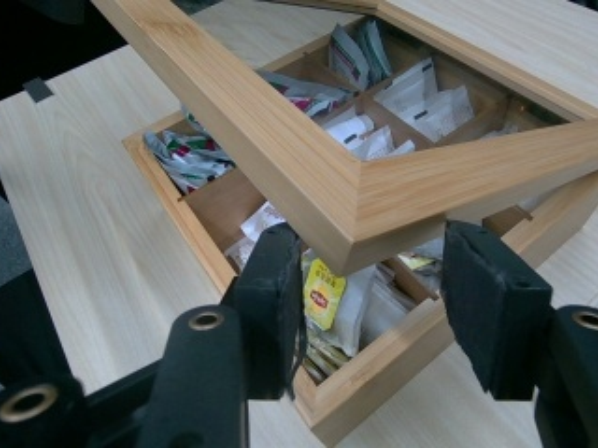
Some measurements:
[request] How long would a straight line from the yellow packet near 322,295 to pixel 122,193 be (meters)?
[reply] about 0.237 meters
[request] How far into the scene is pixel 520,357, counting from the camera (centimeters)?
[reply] about 6.7 centimeters
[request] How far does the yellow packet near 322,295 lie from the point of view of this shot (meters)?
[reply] about 0.210 meters
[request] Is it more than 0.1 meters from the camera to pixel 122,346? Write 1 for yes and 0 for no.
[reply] 1
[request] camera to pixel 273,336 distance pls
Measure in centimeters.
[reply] about 7.1 centimeters
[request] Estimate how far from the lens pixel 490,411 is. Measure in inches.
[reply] about 8.6 inches
